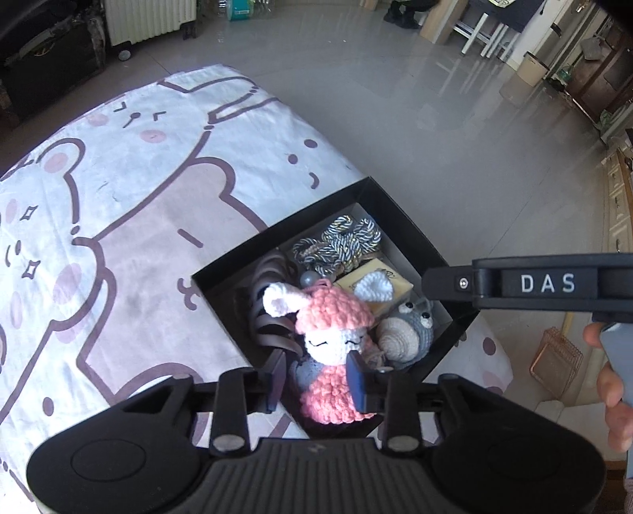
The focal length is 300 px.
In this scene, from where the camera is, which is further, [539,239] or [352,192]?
[539,239]

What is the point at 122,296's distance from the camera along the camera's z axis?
248 mm

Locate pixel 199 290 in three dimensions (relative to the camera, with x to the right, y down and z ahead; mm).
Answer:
(-83, 2, 200)

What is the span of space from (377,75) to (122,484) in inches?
43.66

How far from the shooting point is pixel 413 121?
72.0cm

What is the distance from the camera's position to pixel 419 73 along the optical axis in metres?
0.891

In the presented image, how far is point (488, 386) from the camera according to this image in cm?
29.2

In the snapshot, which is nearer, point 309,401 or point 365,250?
point 309,401

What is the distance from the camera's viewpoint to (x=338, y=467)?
0.053 meters

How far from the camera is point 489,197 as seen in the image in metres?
0.663

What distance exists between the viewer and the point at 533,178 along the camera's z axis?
0.784 metres

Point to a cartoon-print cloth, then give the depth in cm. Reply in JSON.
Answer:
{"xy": [131, 221], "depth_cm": 27.6}

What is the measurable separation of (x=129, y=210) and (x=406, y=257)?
0.313 m

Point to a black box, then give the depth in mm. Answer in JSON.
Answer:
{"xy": [391, 209], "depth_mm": 274}

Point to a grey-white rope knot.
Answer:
(340,241)

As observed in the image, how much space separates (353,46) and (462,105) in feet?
1.621

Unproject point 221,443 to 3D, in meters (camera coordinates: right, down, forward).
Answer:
(-0.022, 0.037, 0.060)

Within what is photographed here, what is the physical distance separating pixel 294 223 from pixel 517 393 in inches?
22.28

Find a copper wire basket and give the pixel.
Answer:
(554, 363)

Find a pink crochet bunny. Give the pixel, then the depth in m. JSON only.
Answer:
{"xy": [332, 336], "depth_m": 0.194}

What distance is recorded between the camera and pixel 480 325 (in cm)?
32.4

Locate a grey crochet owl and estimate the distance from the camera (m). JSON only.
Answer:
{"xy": [415, 328], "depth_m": 0.246}

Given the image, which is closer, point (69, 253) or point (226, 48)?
point (69, 253)
